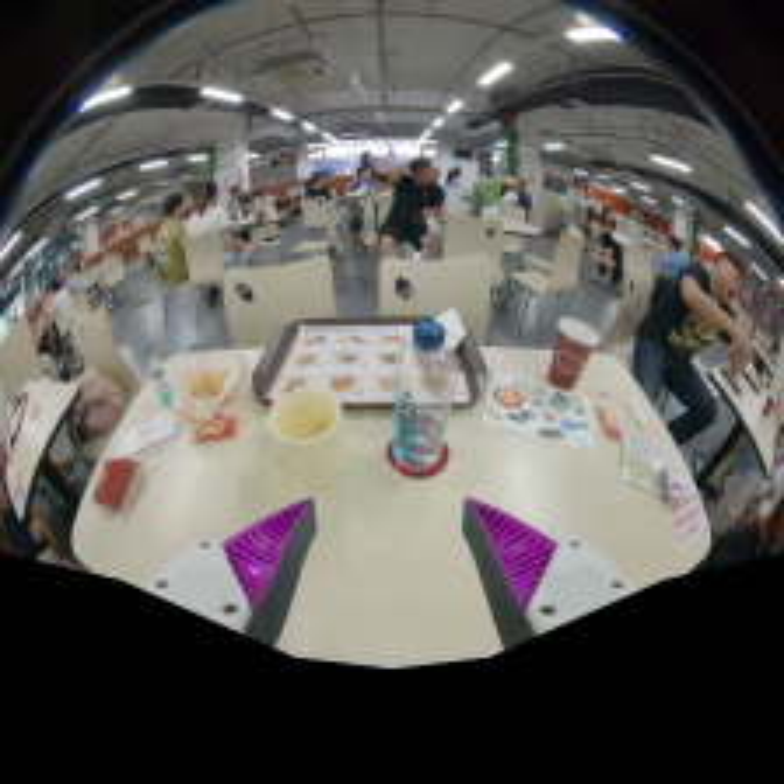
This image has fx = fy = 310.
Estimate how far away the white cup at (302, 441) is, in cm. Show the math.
Real span ≈ 11.3 cm
Edge pixels: (299, 477), (307, 390)
Span in pixels = √((307 − 299)² + (477 − 390)²) = 87 px
Depth = focal length × real span / span in pixels = 310 × 11.3 / 87 = 40.3 cm
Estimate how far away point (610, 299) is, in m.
3.124
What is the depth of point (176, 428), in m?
0.448
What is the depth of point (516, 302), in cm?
271.4
